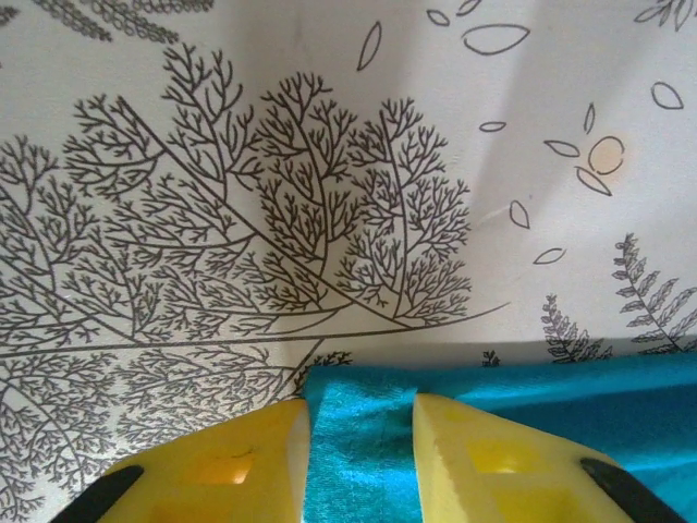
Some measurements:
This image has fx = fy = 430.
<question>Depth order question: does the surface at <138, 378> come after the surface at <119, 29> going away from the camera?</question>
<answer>Yes</answer>
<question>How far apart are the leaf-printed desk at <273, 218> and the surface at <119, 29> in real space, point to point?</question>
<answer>3.6 centimeters</answer>
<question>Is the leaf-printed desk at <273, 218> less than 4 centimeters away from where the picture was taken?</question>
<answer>No</answer>
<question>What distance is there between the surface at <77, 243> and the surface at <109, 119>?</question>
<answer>2.2 centimeters</answer>
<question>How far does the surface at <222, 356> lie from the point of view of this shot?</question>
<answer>8.5 centimeters</answer>
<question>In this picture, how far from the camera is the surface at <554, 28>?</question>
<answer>7.0 centimeters</answer>
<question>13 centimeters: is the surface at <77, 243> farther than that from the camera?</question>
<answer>No</answer>
